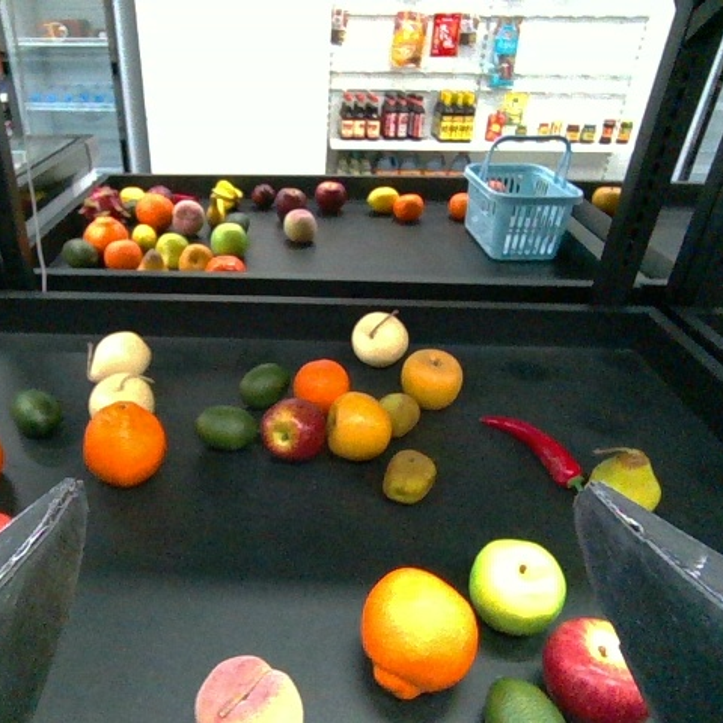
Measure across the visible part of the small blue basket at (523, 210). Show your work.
Real span ~ 27.2 cm
Edges: (469, 198), (582, 198)
Span in the image = 582 - 469 = 113 px
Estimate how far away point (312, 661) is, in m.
0.53
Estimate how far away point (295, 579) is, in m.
0.61
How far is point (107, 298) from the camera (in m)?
1.01
